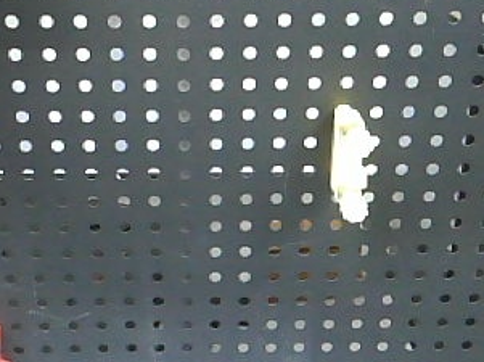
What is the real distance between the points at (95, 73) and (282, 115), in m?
0.093
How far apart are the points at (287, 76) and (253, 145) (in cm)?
4.0
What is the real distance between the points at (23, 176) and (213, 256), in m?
0.108
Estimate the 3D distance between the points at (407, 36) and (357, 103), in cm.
3.9
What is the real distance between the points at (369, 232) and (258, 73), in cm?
10.6
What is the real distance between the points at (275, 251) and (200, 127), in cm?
8.1
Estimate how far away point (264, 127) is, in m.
0.392
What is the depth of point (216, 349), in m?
0.450
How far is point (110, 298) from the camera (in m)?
0.434
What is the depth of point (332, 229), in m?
0.416
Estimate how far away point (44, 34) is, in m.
0.368
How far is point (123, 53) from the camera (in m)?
0.374
